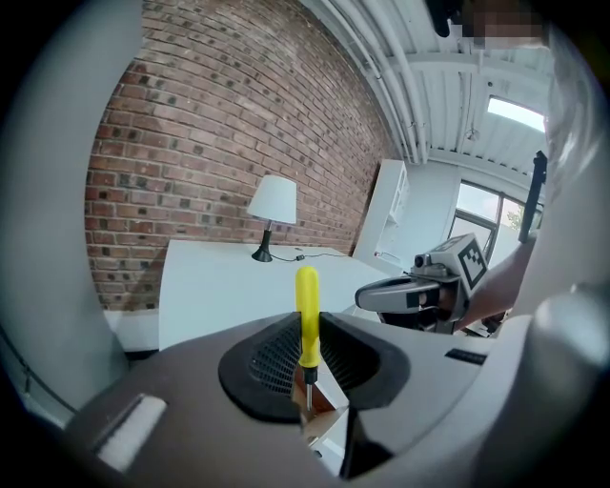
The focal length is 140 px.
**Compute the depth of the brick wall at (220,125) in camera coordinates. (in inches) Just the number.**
18.8

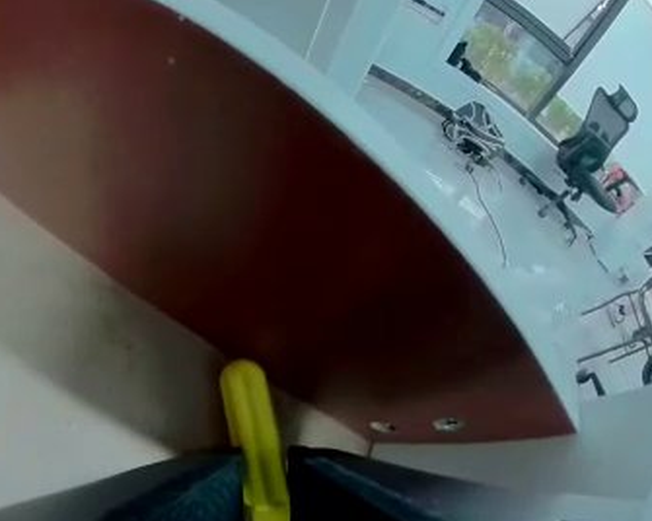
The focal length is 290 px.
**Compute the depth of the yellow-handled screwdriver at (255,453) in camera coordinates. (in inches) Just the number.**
3.8

